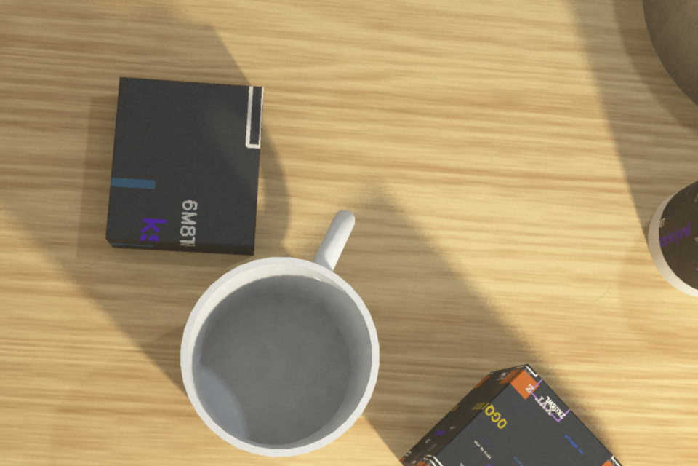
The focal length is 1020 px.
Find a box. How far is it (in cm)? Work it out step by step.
Location: (185, 167)
Opposite edges: (179, 251), (189, 81)
Span in the image = √((189 - 179)² + (251 - 81)²) = 170 px
True span ≈ 8.7 cm
Distance = focal length · true span / span in the image = 1020 · 8.7 / 170 = 52.2 cm
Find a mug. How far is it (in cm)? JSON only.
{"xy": [282, 352], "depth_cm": 52.9}
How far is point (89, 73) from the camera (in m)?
0.550
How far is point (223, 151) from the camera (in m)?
0.520
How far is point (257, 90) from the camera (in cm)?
52.7
